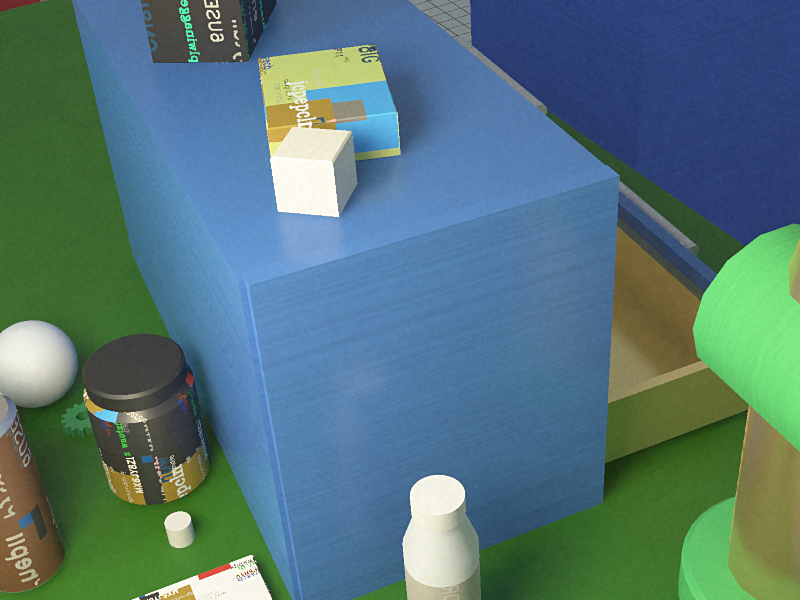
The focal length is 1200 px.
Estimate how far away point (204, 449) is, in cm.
83.5
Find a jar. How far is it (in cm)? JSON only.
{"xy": [146, 418], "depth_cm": 78.0}
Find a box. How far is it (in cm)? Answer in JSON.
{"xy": [331, 98], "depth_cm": 68.9}
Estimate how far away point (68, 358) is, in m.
0.902
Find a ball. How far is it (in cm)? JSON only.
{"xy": [36, 363], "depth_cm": 88.3}
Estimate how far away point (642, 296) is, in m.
0.947
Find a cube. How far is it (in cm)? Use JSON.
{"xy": [314, 171], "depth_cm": 62.4}
